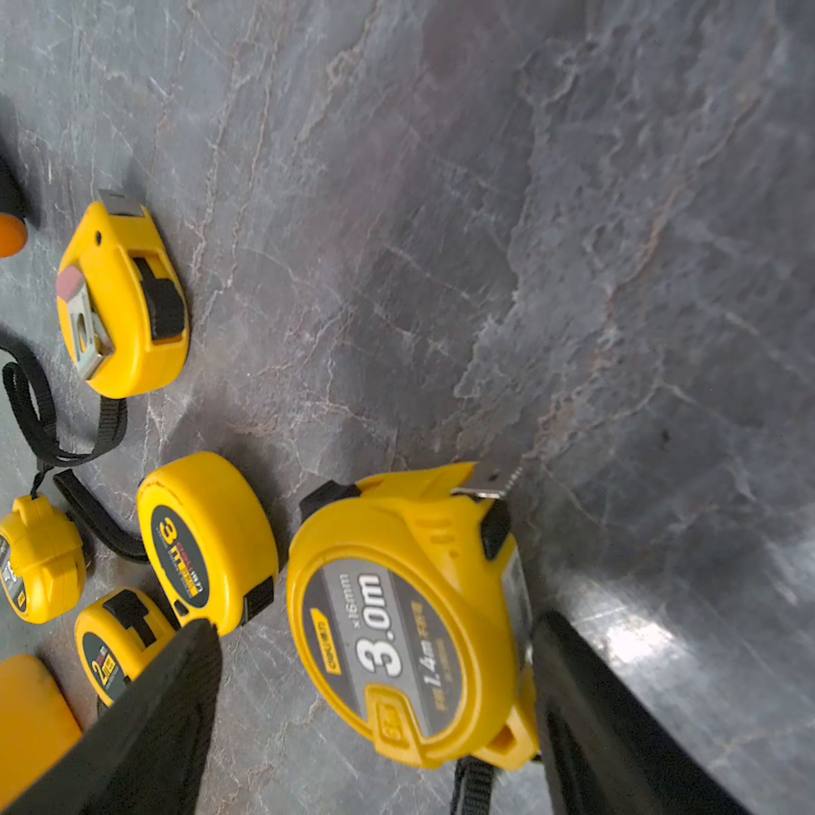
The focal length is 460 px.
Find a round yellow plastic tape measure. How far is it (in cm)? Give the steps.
Pixel: (206, 530)
Edges: (172, 463), (247, 620)
Span in pixels = sqrt((247 - 172)^2 + (620 - 463)^2) = 174 px
Real span: about 5.2 cm
Depth = focal length * real span / span in pixels = 460 * 5.2 / 174 = 13.7 cm
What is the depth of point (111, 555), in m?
0.246
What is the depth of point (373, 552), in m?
0.097
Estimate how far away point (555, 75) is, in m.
0.087
